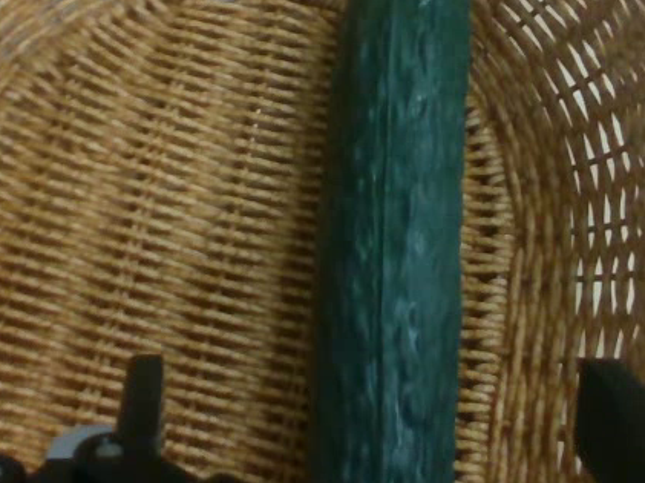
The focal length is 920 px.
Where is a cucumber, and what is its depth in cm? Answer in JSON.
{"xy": [396, 186], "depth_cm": 24.5}
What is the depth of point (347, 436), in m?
0.23
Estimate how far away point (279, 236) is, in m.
0.28
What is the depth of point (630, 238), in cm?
25.0
